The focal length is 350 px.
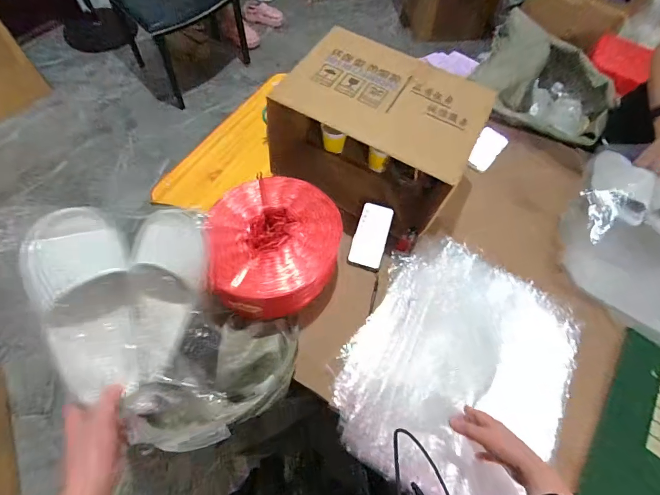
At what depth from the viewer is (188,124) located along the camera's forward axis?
2.033 m

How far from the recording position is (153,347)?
1.650 feet

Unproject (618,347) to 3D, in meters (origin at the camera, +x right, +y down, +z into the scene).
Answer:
(0.672, 0.232, 0.823)

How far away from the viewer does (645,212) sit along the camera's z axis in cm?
81.9

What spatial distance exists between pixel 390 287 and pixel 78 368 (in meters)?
0.566

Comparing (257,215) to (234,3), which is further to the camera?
(234,3)

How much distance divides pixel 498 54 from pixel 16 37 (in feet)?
7.520

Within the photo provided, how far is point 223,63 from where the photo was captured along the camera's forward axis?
2.114 metres

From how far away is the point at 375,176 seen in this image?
936 mm

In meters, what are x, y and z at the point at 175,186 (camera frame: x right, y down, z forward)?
(-0.396, -0.155, 0.903)

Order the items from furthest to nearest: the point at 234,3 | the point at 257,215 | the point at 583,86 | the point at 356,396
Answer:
the point at 234,3 → the point at 583,86 → the point at 257,215 → the point at 356,396

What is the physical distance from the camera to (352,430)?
2.041 feet

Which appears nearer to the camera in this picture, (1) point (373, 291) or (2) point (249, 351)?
(2) point (249, 351)

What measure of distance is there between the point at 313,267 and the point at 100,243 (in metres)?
0.367

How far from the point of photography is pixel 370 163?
3.067 ft

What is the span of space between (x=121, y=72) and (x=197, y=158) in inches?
70.69

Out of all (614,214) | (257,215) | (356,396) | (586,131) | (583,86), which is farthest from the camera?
(583,86)

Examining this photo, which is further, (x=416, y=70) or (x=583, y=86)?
(x=583, y=86)

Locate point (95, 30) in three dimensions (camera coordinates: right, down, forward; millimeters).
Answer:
(-1389, -1287, 2095)

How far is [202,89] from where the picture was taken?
203.7 cm

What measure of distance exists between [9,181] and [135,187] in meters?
0.496

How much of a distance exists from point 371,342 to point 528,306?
0.367 metres

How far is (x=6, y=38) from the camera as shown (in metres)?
1.771
